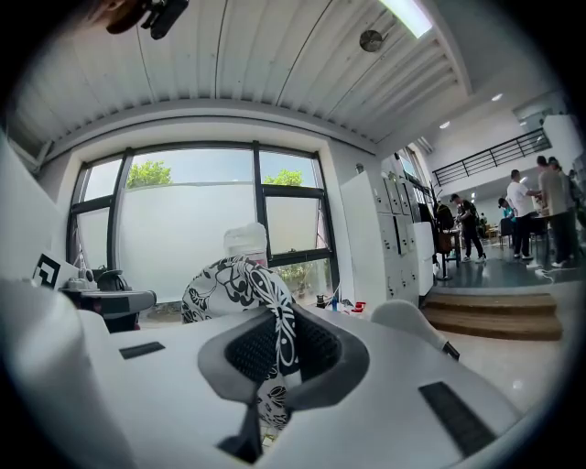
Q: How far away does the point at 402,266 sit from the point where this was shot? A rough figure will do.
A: 1.2m.
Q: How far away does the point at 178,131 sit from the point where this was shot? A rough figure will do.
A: 1.1m.
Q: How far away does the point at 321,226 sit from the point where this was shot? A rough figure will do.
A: 1.9m.
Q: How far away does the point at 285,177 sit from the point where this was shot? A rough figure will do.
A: 1.7m.
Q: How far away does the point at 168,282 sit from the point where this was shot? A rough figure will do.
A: 1.1m.
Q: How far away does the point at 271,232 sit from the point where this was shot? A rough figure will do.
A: 1.6m.
